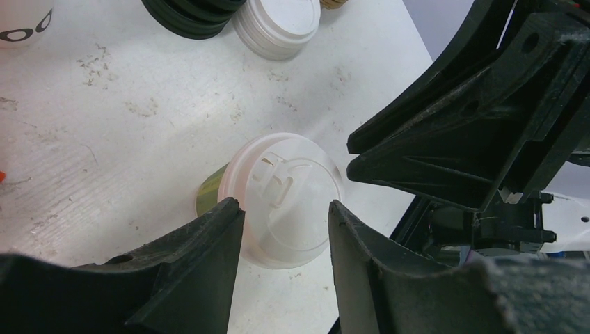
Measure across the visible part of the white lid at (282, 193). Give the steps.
Real span: about 8.5 cm
Opposite edges: (261, 138), (309, 261)
Span in the image = sqrt((309 - 261)^2 + (261 - 138)^2) = 132 px
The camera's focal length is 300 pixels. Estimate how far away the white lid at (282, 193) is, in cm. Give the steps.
Depth = focal length * real span / span in the image = 300 * 8.5 / 132 = 19.3 cm
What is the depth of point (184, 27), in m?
0.280
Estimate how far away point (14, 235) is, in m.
0.202
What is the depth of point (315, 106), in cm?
37.9
